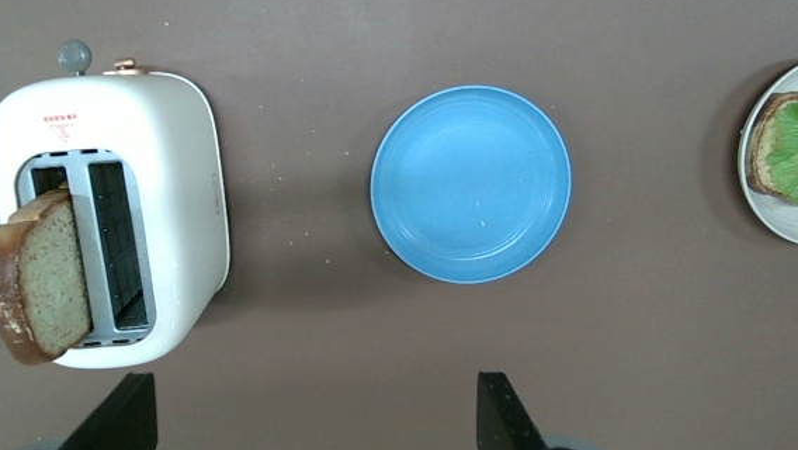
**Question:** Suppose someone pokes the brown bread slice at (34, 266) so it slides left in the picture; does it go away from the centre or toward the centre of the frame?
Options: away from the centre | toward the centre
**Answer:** away from the centre

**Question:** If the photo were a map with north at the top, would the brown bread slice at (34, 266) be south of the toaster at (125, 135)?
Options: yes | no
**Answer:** yes

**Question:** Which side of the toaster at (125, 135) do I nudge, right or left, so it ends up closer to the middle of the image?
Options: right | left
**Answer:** left

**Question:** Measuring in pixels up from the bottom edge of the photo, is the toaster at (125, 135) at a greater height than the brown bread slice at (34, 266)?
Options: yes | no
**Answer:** yes

